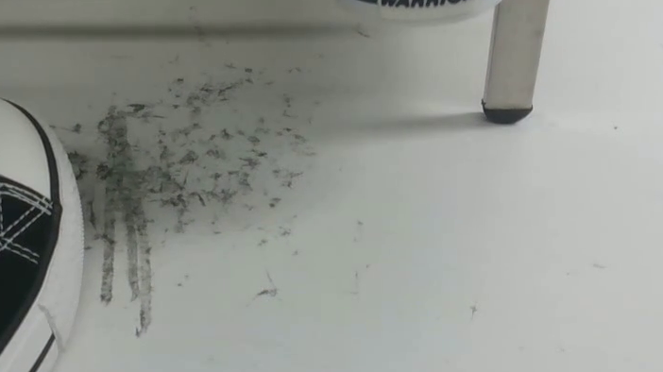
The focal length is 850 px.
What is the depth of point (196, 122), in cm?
39.4
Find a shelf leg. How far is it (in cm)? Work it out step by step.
Location: (516, 31)
Edges: (492, 29), (543, 37)
Span in the image = sqrt((543 - 492)^2 + (37 - 29)^2) = 52 px
Real span ≈ 2.1 cm
Distance from the camera = focal length * real span / span in the image = 850 * 2.1 / 52 = 34.3 cm
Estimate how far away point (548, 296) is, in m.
0.304
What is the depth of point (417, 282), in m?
0.312
